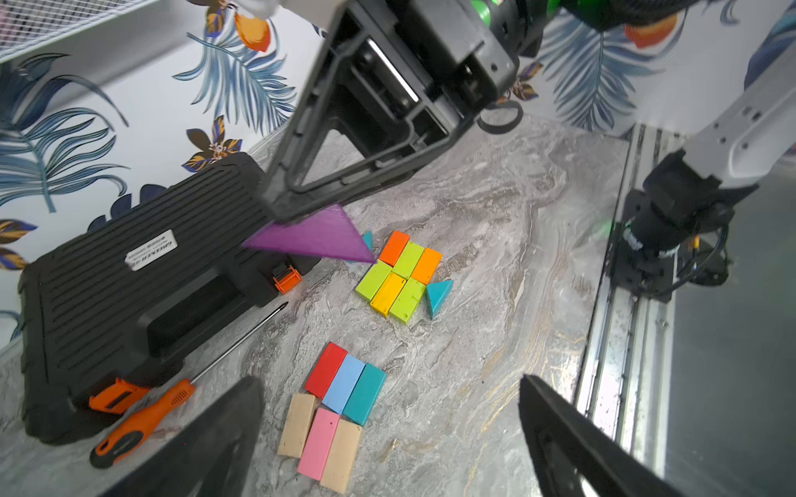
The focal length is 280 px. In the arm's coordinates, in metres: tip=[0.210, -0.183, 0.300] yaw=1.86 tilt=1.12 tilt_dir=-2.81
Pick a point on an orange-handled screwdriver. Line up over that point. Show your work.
Orange-handled screwdriver: pixel (146, 417)
Where the gripper would land: (412, 442)
Gap right in the image ≈ -0.319 m
Gap up in the image ≈ 0.021 m
Image right, in the arm's axes = (cos(yaw), sin(yaw)) = (cos(1.86), sin(1.86)) = (-0.285, 0.958)
Image up, in the arm's axes = (-sin(yaw), cos(yaw)) = (-0.958, -0.285)
Move = gap right * image right + gap up * image up = -0.319 * (-0.285, 0.958) + 0.021 * (-0.958, -0.285) = (0.071, -0.312) m
Goal = tip + move = (0.210, -0.183) + (0.071, -0.312) = (0.281, -0.495) m
Distance to move = sqrt(0.071^2 + (-0.312)^2) = 0.320 m
Lined up before moving (within 0.02 m)? 0.320 >= 0.02, so no
